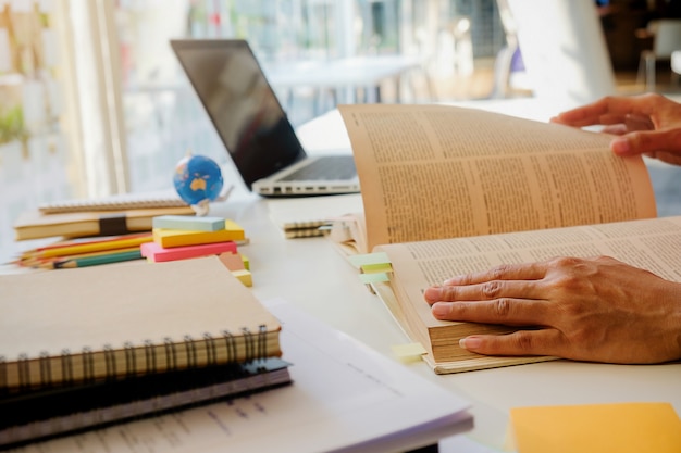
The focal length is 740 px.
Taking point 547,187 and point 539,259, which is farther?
point 547,187

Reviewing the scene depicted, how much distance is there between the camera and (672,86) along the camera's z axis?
9133 millimetres

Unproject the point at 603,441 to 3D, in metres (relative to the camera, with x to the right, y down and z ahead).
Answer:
(0.16, 0.13, 0.46)

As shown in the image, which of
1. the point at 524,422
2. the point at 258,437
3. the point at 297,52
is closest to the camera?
the point at 258,437

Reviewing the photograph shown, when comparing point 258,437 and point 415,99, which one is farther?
point 415,99

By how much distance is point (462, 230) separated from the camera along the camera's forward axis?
2.78 ft

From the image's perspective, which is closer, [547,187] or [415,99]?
[547,187]

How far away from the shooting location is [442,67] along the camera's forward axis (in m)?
10.4

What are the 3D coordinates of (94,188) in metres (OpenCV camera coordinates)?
(-0.95, -0.15, 2.84)

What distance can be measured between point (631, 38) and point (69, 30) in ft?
33.1

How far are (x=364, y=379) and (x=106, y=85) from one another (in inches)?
103

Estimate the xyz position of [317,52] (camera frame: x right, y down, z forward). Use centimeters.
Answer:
(-23, -168, 712)

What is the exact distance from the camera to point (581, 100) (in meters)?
2.44

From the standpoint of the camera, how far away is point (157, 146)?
3965 mm

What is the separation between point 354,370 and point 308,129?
5.61 feet

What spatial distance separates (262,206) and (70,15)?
1839 millimetres

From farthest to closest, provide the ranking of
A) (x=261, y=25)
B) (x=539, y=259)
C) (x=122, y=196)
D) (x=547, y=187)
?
(x=261, y=25)
(x=122, y=196)
(x=547, y=187)
(x=539, y=259)

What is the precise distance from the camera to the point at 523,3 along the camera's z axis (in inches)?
97.5

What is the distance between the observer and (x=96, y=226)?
100cm

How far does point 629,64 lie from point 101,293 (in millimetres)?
11656

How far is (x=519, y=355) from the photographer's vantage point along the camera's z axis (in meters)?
0.59

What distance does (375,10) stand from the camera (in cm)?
960

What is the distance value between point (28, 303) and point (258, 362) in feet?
0.52
